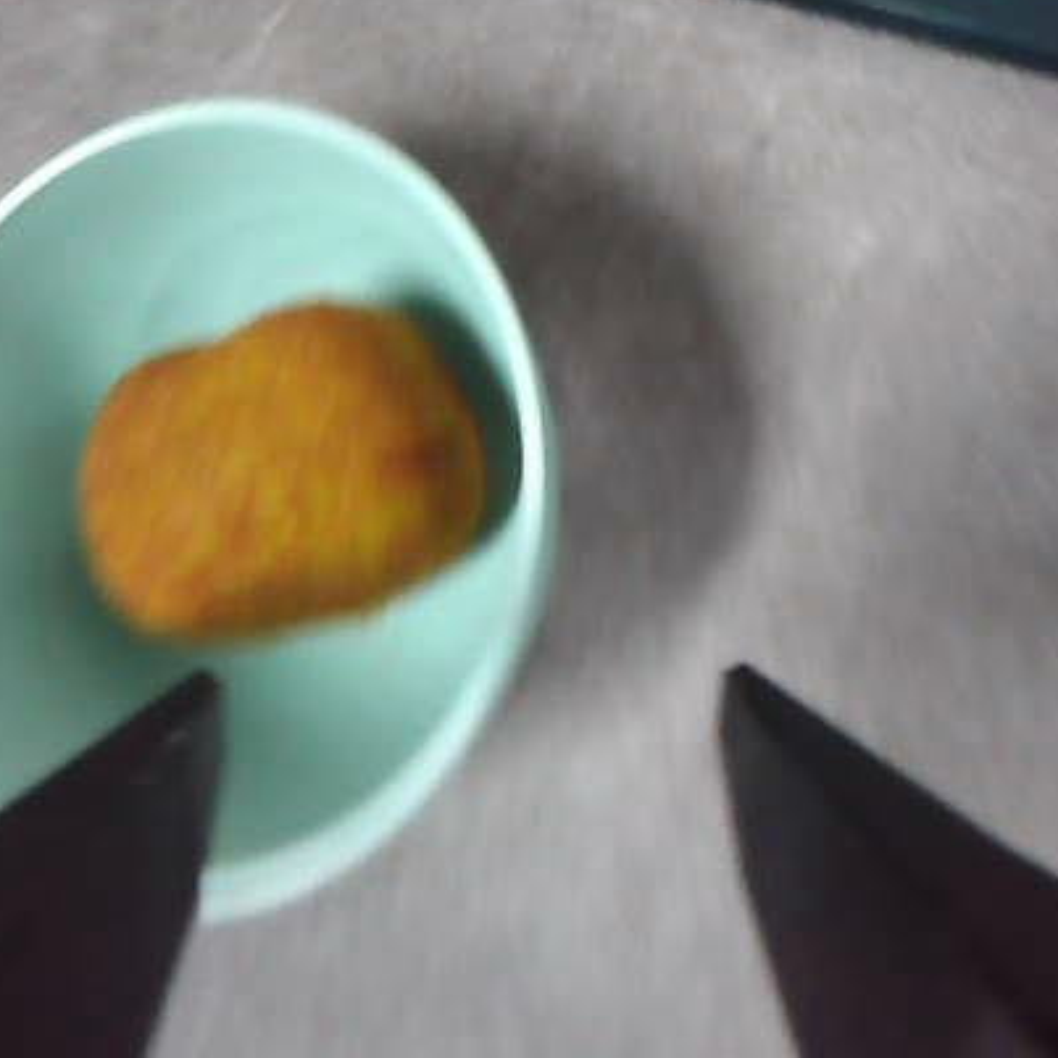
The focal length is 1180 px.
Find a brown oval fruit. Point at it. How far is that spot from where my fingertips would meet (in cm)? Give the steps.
Where the fingertips would meet: pixel (475, 708), depth ≈ 12.3 cm
Brown oval fruit: pixel (282, 472), depth ≈ 18.3 cm
Forward = object depth − fingertip depth = 18.3 − 12.3 = 6.0 cm
Right of the fingertips ≈ -2.9 cm
Down from the fingertips ≈ -2.2 cm
Straight-line distance = √(forward² + right² + down²) = √(6.0² + (-2.9)² + (-2.2)²) = 7.0 cm
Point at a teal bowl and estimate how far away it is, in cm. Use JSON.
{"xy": [196, 217], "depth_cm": 21.1}
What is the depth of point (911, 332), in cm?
20.1
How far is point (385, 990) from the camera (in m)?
0.214
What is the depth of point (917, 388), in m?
0.199
